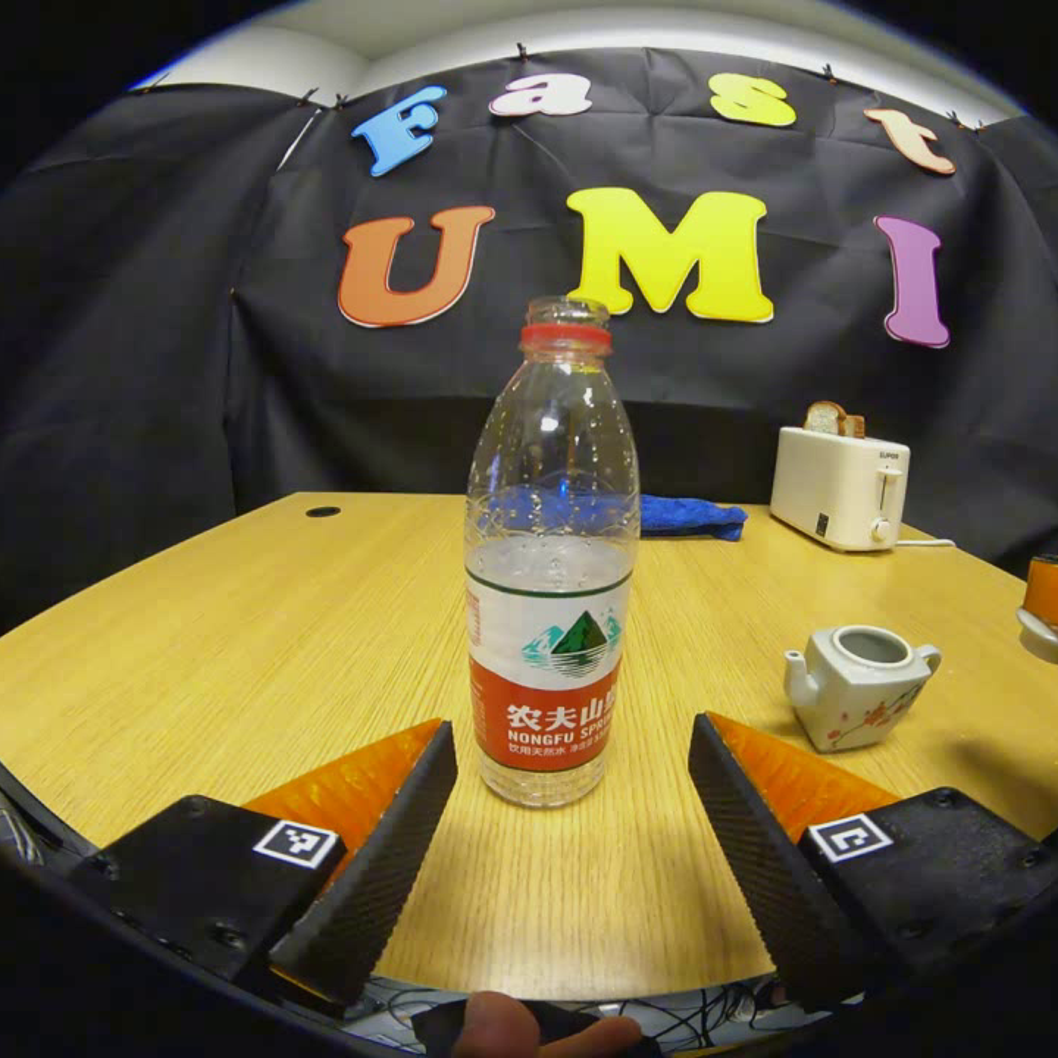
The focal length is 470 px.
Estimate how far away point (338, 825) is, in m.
0.080
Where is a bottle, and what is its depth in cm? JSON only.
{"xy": [551, 516], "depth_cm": 13.6}
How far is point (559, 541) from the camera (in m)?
0.137
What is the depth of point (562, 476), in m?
0.134
